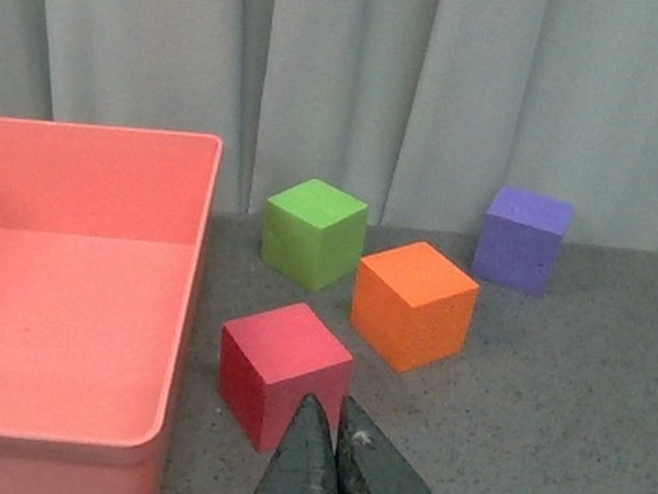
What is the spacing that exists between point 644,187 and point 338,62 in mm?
303

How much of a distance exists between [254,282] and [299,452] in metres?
0.541

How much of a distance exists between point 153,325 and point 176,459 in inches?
5.19

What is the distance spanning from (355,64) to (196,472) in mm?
373

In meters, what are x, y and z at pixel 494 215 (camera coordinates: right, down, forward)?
(0.135, -0.025, 0.634)

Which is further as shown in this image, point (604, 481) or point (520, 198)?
point (520, 198)

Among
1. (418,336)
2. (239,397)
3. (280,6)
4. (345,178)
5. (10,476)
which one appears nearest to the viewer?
(10,476)

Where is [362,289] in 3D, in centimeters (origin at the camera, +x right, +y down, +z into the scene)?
(2.4, 3.2, 55.6)

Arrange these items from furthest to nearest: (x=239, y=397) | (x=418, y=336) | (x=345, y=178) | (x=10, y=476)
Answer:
(x=345, y=178), (x=418, y=336), (x=239, y=397), (x=10, y=476)

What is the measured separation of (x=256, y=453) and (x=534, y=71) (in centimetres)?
41.5

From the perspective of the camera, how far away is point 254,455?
45.2cm

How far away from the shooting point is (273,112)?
0.655 meters

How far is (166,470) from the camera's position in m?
0.433

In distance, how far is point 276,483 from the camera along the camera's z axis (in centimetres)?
7.9

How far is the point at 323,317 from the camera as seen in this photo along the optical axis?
58.6cm

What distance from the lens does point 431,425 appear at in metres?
0.497

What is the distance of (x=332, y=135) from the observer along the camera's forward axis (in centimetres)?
67.4

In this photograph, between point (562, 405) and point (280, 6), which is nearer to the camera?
point (562, 405)

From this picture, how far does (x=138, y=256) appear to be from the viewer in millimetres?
622

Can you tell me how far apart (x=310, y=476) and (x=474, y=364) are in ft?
1.627

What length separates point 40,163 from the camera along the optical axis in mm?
600

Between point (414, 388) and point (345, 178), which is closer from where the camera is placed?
point (414, 388)

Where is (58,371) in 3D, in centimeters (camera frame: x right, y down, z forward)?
(-18.4, 8.5, 48.8)
